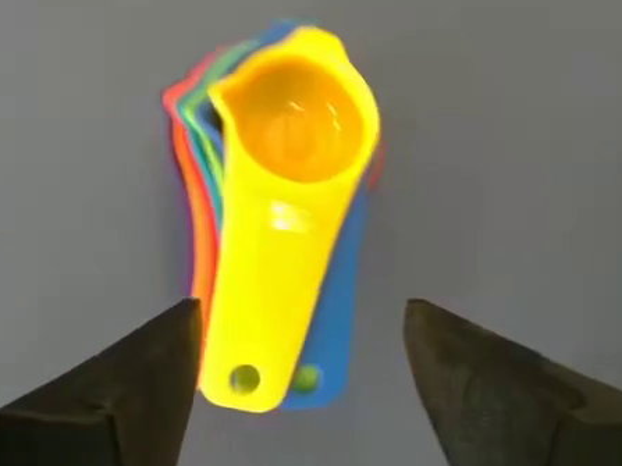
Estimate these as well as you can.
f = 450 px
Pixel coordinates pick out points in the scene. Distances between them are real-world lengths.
- How distant is the point at <277, 387> from the point at <383, 107>? Use a full sentence.
- The real-world distance between the point at <383, 107> and the point at <277, 387> is approximately 16.6 centimeters.
- Under 39 centimeters from the camera, the point at <216, 162>? Return a boolean.
- True
- Which has the lower depth value, the point at <238, 413> or the point at <383, 107>? Use a full sentence.
- Between the point at <238, 413> and the point at <383, 107>, the one that comes first in depth is the point at <238, 413>.
- What's the distance from my viewpoint to the point at <223, 434>? Use a full sentence.
- From where the picture was taken, the point at <223, 434> is about 20.7 centimeters away.
